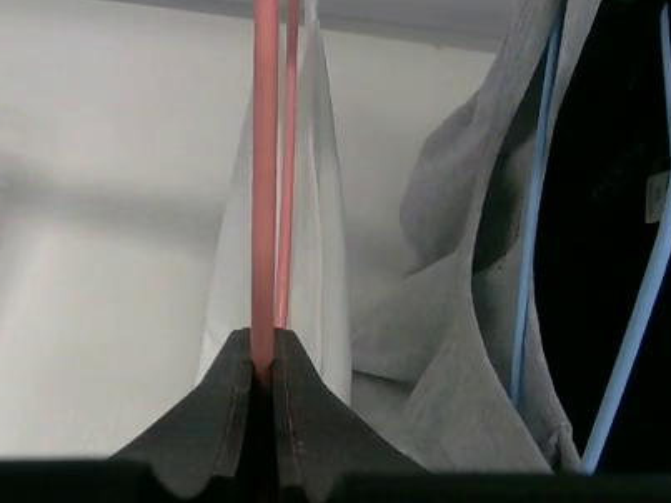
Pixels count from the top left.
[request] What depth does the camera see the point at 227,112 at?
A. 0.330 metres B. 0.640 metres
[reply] B.
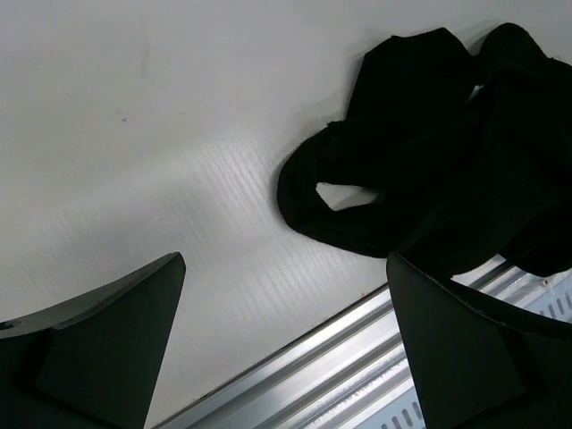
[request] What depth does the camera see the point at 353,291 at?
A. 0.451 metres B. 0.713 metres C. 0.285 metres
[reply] C.
